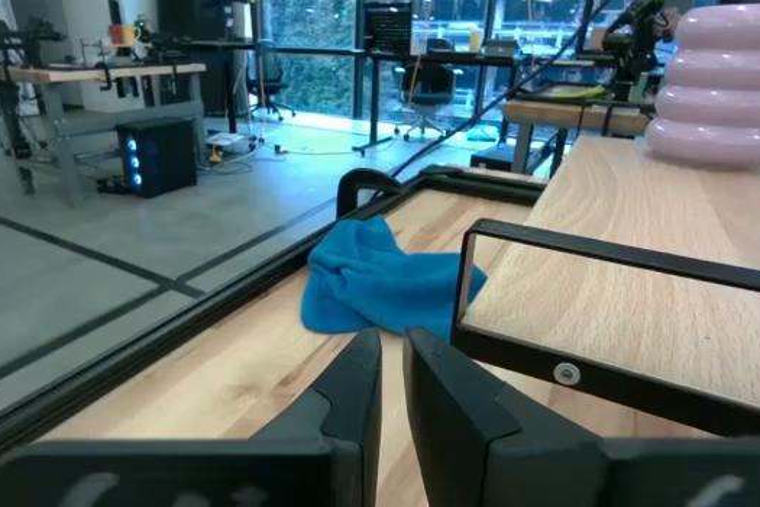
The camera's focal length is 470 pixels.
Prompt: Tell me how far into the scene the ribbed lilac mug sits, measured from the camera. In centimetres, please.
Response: 32.6 centimeters

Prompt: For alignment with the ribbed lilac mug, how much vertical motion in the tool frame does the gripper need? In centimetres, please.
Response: Up 5.3 centimeters

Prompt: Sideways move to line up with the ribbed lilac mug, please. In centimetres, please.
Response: Right 25.8 centimeters

